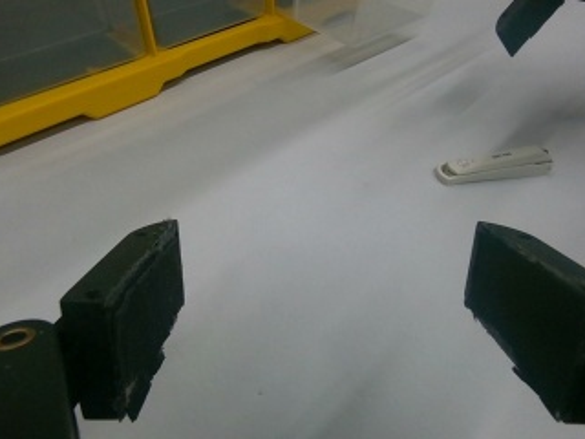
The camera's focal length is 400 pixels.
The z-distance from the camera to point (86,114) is 275 mm.
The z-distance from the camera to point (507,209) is 228 mm.
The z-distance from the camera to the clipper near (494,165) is 238 mm.
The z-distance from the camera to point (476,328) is 176 mm.
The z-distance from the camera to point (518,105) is 308 mm.
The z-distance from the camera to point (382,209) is 226 mm.
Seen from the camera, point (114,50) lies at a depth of 280 mm.
